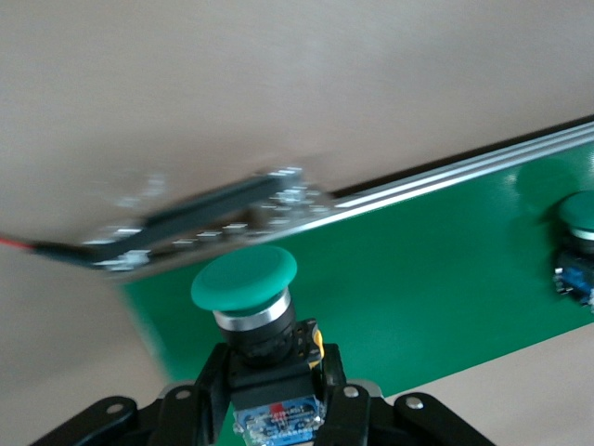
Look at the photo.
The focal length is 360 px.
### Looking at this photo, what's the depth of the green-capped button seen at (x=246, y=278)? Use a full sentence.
Seen from the camera, the green-capped button seen at (x=246, y=278) lies at a depth of 0.125 m.

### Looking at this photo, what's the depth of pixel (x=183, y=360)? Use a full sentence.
Seen from the camera, pixel (x=183, y=360) lies at a depth of 0.221 m.

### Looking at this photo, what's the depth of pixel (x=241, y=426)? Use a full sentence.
Seen from the camera, pixel (x=241, y=426) lies at a depth of 0.136 m.

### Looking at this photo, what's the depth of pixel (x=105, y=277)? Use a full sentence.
Seen from the camera, pixel (x=105, y=277) lies at a depth of 0.261 m.

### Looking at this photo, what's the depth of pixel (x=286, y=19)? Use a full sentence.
Seen from the camera, pixel (x=286, y=19) lies at a depth of 0.228 m.

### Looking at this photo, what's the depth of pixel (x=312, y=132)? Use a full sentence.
Seen from the camera, pixel (x=312, y=132) lies at a depth of 0.255 m.

